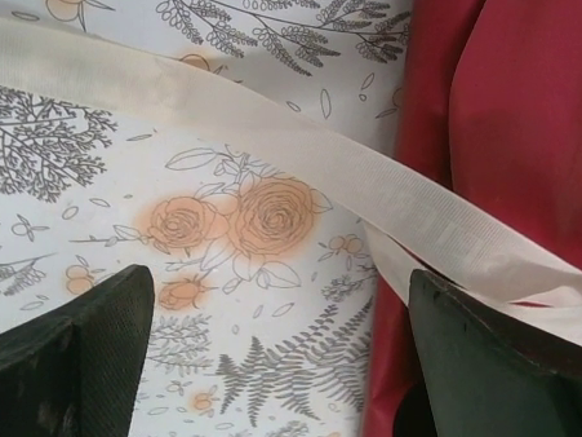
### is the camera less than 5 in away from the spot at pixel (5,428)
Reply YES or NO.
YES.

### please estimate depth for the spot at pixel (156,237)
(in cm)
21.7 cm.

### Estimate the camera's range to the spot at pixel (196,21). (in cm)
17.5 cm.

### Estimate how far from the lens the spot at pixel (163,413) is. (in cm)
28.0 cm.

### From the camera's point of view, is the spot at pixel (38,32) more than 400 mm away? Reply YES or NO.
NO.

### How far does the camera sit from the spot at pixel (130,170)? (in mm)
197 mm.

